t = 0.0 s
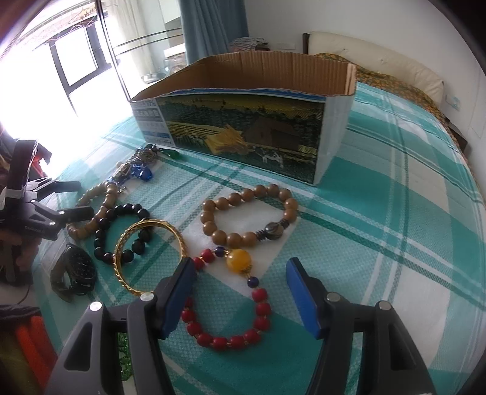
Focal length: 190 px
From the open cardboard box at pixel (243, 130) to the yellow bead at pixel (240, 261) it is 112 mm.
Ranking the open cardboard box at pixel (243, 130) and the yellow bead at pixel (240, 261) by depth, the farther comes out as the open cardboard box.
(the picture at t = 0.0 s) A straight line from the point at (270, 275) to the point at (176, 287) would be 67 mm long.
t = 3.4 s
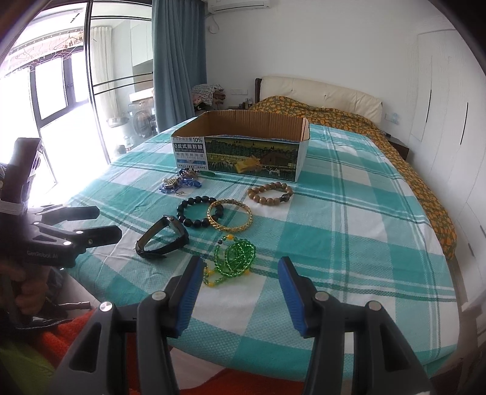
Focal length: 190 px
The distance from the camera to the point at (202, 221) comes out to 267 mm.
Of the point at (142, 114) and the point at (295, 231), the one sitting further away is the point at (142, 114).
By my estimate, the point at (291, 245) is 239 mm from the camera.
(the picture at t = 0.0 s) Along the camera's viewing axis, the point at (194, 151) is 224 mm out.
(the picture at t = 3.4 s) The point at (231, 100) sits 2449 mm from the camera.
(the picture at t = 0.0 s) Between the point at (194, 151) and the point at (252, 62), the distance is 208 mm.
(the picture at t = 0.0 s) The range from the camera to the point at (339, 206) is 147 mm.
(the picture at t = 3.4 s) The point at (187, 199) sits 306 mm from the camera.
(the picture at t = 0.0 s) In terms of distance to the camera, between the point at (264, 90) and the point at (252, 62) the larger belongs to the point at (252, 62).
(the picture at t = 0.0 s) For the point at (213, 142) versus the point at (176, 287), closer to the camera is the point at (176, 287).
